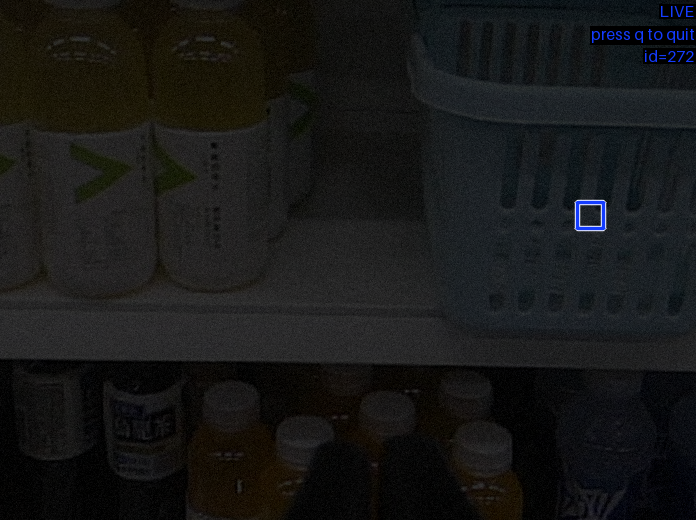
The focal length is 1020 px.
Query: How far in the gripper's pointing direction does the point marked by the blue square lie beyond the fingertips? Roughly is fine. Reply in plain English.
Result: Measured along the approach axis, the fingertips are short of the point marked by the blue square by 40 cm.
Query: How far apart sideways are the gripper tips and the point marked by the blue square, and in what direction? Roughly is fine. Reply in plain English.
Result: To be in line with the point marked by the blue square, the fingertips should slide 12 cm right.
